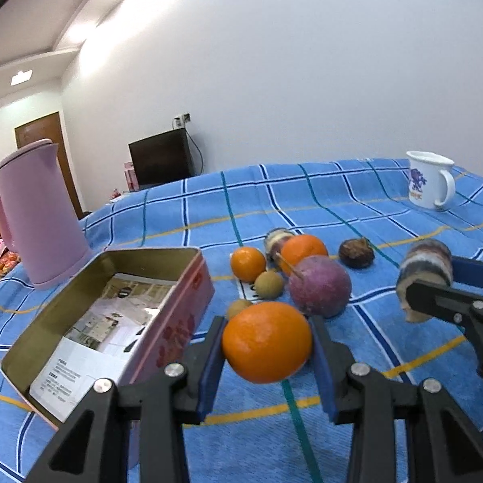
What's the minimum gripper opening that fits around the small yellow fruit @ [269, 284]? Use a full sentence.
From the image, the width of the small yellow fruit @ [269, 284] is estimated at 0.026 m.

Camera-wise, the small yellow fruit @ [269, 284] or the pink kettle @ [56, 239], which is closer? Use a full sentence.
Between the pink kettle @ [56, 239] and the small yellow fruit @ [269, 284], the nearer to the camera turns out to be the small yellow fruit.

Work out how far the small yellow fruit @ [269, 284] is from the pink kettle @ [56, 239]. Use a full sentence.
A straight line from the small yellow fruit @ [269, 284] to the pink kettle @ [56, 239] would be 0.343 m long.

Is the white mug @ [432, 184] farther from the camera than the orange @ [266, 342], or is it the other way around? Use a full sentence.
Comparing the orange @ [266, 342] and the white mug @ [432, 184], the more distant object is the white mug.

